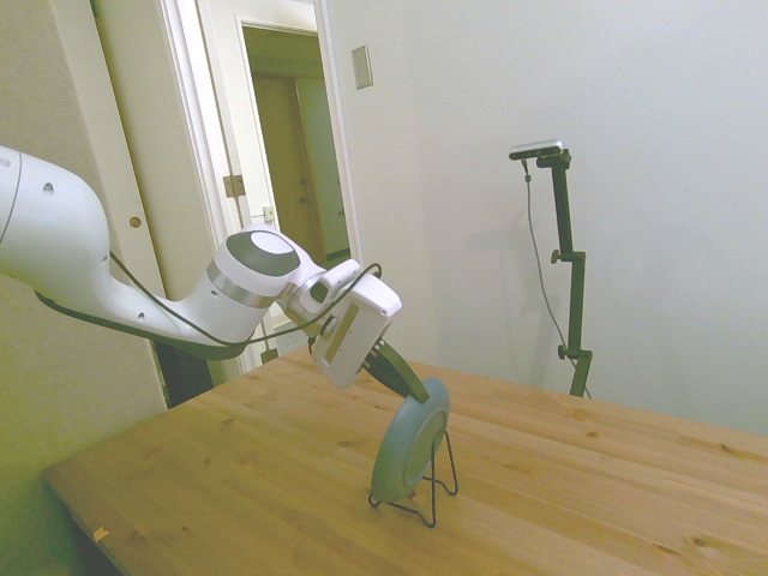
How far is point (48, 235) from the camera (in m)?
0.405
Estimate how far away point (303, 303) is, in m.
0.633
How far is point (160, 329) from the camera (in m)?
0.555
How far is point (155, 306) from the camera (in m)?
0.560
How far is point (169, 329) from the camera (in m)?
0.563
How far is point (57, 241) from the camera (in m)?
0.412
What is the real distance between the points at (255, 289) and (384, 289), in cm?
16.1
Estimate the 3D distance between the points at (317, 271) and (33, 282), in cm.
32.2
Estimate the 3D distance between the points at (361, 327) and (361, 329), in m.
0.004
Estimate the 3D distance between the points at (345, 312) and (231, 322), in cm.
14.6
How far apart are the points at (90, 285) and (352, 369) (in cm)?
34.1
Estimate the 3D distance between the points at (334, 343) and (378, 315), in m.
0.116
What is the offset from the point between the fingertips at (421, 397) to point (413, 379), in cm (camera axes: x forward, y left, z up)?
-0.2, 1.2, 2.5
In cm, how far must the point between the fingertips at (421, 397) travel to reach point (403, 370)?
4.5
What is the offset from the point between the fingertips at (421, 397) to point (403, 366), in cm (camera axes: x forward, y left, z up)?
0.2, 2.4, 4.2
